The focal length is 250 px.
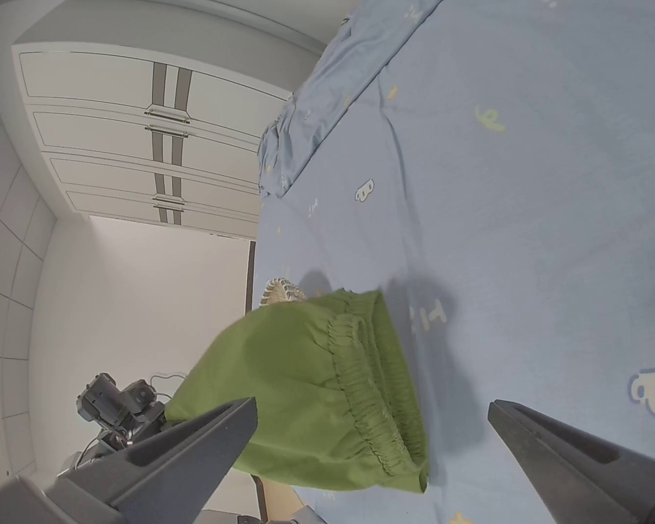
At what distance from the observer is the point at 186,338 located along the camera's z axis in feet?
9.798

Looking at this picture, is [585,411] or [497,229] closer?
[585,411]

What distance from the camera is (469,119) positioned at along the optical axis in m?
0.250

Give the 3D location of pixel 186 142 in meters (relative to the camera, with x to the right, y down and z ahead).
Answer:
(-0.807, -0.669, 1.309)

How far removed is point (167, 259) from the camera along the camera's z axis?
122.04 inches

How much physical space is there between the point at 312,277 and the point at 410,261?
0.991ft

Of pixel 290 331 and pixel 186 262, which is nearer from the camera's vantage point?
pixel 290 331

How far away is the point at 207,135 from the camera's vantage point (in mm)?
1281

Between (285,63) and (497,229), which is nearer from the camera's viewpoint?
(497,229)

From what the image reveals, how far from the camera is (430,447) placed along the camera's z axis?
222mm

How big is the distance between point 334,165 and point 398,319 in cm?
39.8

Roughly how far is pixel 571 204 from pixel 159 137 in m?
1.708

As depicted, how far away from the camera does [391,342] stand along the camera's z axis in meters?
0.243

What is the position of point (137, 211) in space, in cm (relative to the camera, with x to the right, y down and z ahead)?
(-158.8, -43.0, 188.9)

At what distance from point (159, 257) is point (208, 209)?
1687 mm

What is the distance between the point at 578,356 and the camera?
0.123 meters

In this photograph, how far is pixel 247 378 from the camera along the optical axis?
22.5cm

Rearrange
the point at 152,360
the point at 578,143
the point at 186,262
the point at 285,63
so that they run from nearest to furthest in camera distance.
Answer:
the point at 578,143, the point at 285,63, the point at 152,360, the point at 186,262

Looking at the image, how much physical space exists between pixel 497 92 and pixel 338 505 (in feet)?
2.204

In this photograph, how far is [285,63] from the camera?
1125 mm

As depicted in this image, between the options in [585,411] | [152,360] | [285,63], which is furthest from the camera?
[152,360]

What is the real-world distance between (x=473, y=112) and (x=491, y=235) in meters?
0.155

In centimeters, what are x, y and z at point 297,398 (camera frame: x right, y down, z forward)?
(-2.9, 12.0, 21.0)
